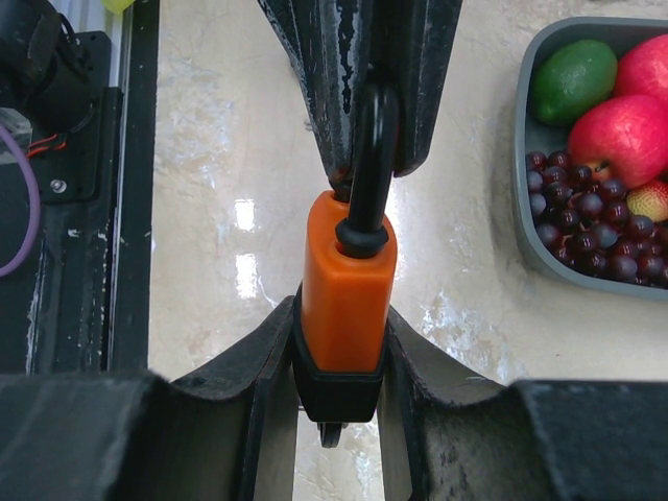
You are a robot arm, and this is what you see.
[request] Which of these is closer to the viewer: point (366, 113) or point (52, 208)?
[reply] point (366, 113)
[request] Is point (79, 161) at less than 700 mm from the camera?
[reply] Yes.
[request] Depth to point (414, 129), please. (in mm) No need to be exact. Digits only.
[reply] 81
[request] In this picture, how far from the camera is point (194, 40) (mm)? No need to be exact. Digits only.
[reply] 452
[request] Compute the depth of point (246, 142) in camera coordinates. (in mm) No need to be exact. Digits only.
[reply] 417
[request] What distance is point (51, 65) from the camera at (mm)? No need to be exact. Digits only.
[reply] 363
[request] Point (246, 142) to point (414, 129), how far (mm)? No need to be exact. Digits only.
[reply] 366
[request] Please estimate how far point (51, 65) lies from point (194, 40). (in mm) No need to be exact. Digits only.
[reply] 148
